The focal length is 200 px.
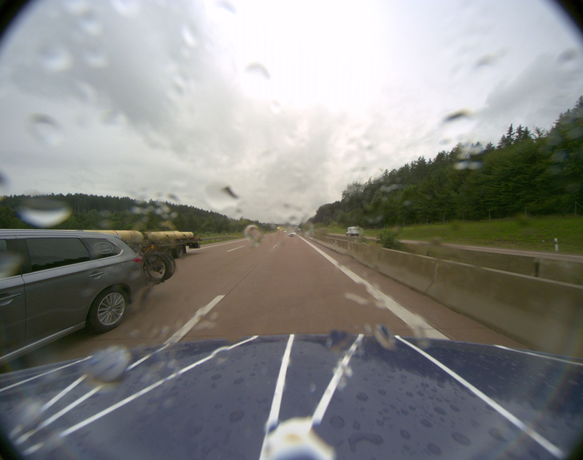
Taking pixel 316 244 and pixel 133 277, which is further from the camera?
pixel 316 244

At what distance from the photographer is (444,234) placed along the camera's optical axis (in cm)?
3576

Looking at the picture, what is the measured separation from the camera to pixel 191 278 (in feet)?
24.9

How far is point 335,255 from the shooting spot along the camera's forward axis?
1258 centimetres

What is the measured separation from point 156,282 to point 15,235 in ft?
13.4

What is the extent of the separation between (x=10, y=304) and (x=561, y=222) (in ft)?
126

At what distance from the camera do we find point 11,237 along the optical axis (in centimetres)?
531

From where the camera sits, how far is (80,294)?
115 inches

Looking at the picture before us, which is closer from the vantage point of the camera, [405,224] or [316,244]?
[316,244]

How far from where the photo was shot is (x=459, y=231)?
33.7m

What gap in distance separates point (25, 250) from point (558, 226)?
3756 centimetres

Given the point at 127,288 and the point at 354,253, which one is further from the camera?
the point at 354,253

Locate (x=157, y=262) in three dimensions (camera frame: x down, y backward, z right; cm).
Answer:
(77, -518, -342)

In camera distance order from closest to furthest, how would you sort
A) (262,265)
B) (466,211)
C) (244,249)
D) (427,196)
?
1. (262,265)
2. (244,249)
3. (466,211)
4. (427,196)

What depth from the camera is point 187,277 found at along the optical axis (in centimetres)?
776

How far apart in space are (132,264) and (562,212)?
43.7 metres

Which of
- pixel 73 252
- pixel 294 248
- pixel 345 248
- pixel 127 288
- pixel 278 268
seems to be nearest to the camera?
pixel 73 252

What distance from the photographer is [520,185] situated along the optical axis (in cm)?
2905

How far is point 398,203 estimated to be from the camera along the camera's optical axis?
6817 cm

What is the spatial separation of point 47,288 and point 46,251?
0.53 metres

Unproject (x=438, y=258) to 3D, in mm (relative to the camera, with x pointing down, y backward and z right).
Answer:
(953, -7316, 5192)

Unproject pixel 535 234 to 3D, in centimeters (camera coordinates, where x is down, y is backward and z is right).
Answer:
(22, -2281, 2710)

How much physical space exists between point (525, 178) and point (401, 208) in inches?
1277
